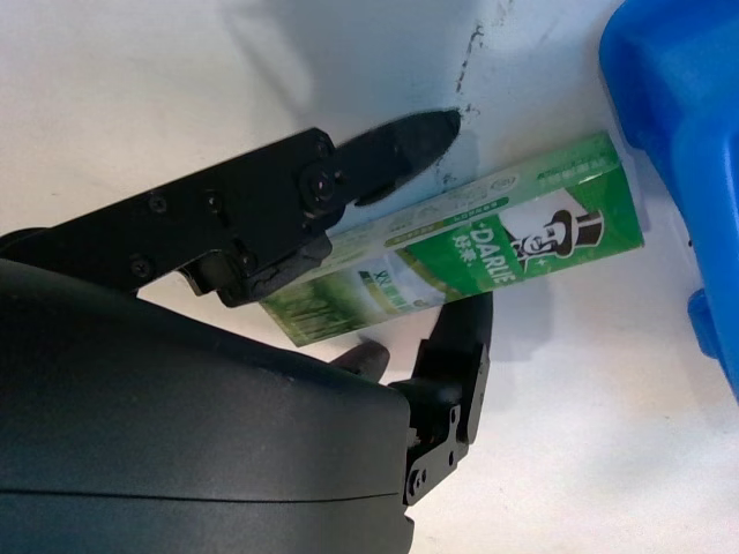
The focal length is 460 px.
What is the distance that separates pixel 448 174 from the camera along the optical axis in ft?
0.534

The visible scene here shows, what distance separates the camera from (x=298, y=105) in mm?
156

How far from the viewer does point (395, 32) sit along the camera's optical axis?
138mm

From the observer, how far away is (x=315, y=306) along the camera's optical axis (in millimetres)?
174

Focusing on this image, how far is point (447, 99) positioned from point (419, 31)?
2.2 cm

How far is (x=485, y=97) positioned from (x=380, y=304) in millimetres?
79

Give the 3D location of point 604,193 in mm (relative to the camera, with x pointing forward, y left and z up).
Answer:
(130, -65, 24)

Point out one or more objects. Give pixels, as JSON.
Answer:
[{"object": "box", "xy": [485, 244]}]

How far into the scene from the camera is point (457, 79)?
5.62 inches

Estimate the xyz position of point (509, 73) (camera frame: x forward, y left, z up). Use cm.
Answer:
(13.9, -4.0, 6.3)

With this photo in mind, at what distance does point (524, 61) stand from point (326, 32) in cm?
6.2

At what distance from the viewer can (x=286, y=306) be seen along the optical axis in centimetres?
17.6

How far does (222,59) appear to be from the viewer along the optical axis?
15.1 centimetres

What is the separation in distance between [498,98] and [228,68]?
0.091m

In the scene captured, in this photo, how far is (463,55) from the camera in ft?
0.455
